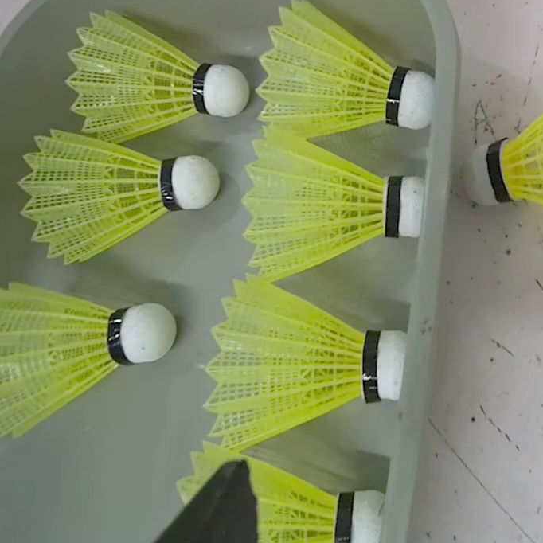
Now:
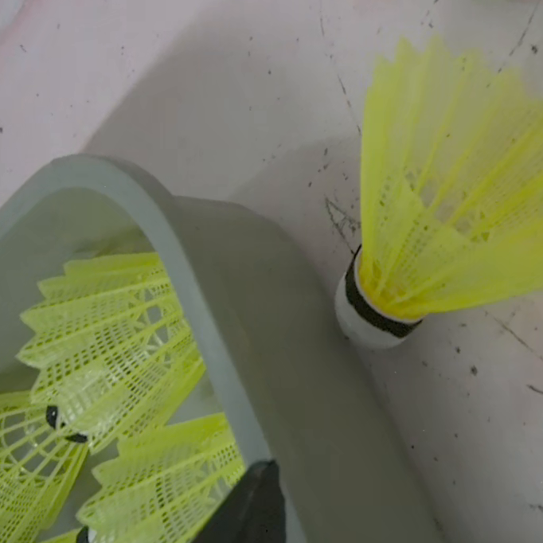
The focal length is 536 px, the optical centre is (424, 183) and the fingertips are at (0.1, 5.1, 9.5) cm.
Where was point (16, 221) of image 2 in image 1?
out of view
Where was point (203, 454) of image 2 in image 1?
[348, 187]
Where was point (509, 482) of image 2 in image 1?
[488, 321]
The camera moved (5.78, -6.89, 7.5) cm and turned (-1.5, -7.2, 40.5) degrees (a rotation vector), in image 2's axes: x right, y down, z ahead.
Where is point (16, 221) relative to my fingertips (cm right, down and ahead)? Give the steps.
Match in image 1: out of view, so can't triangulate
Depth ≈ 16.5 cm
Right of the camera = (x - centre x) · depth / focal length = (16 - 424) · 16.5 / 536 = -12.6 cm
Down from the camera = (y - centre y) · depth / focal length = (221 - 183) · 16.5 / 536 = 1.2 cm
Offset = (right, down, depth) - fingertips = (-12.6, 1.2, 16.5) - (0.1, 5.1, 9.5) = (-12.7, -3.9, 7.0) cm
Would the fingertips close on that exact spot? no
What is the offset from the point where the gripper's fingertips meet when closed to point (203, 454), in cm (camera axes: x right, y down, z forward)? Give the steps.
Match in image 1: (348, 187)
Lens distortion: small
Corrected for the turn = (348, 187) rotated by (1.5, 7.2, -40.5) degrees = (426, 199)
Parallax in y = 199 - 454 = -255 px
Pixels from centre = 199 - 183 = 16 px
Depth = (focal length · move down - pixels from centre · move ahead) / parallax = (536 · (-6.89) - 16 · 7.5) / (-255) = (-3693.04 - 120) / (-255) = -3813.04 / (-255) = 15.0 cm
Right of the camera ≈ -6.2 cm
Down from the camera ≈ 7.0 cm
Offset = (right, down, depth) - fingertips = (-6.2, 7.0, 15.0) - (0.1, 5.1, 9.5) = (-6.3, 1.9, 5.5) cm
Would the fingertips close on that exact spot? no
